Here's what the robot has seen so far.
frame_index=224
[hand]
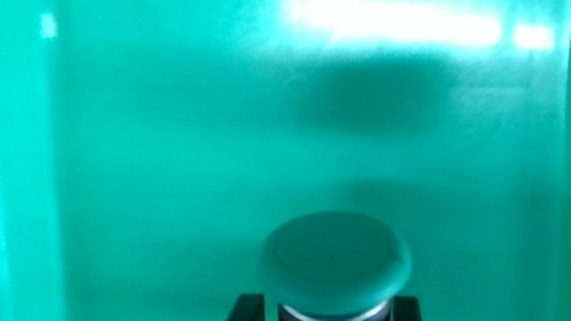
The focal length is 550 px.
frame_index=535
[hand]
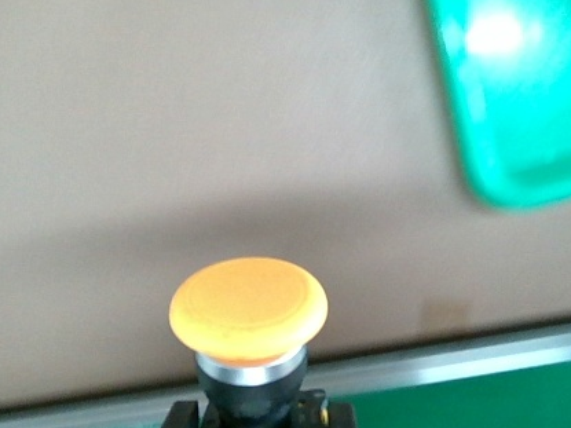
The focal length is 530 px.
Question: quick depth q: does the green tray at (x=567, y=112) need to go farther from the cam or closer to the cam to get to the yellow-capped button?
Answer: Closer.

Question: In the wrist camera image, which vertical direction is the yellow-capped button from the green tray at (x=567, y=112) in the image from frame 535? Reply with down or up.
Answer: Down.

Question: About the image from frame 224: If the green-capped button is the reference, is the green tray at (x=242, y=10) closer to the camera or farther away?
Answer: Farther.

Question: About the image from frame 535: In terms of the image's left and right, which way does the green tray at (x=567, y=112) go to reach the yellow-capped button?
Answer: Left.

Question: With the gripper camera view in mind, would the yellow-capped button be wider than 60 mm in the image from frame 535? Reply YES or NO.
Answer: NO.

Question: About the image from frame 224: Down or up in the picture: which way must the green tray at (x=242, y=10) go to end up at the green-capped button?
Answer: Down.

